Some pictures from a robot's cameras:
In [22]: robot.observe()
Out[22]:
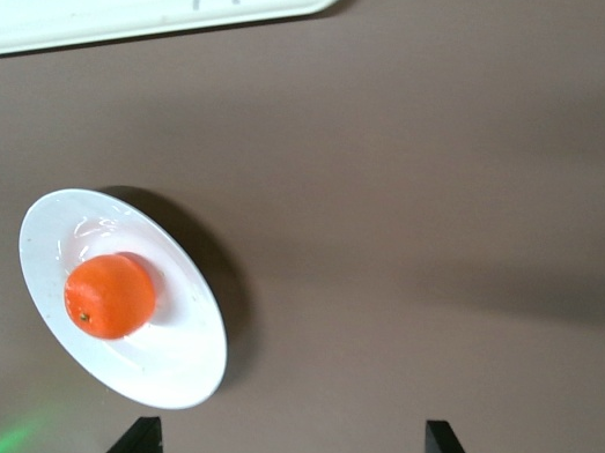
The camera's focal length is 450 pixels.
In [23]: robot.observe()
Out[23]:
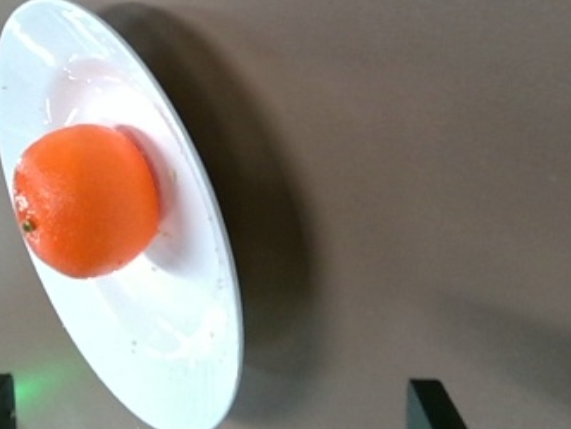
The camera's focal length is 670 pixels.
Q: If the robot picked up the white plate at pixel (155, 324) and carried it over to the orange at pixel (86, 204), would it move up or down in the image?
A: Up
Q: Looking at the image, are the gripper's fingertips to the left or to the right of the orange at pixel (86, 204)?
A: Right
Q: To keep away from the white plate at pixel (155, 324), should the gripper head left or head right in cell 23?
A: Right
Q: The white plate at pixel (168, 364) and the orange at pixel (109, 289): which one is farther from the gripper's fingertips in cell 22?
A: The white plate
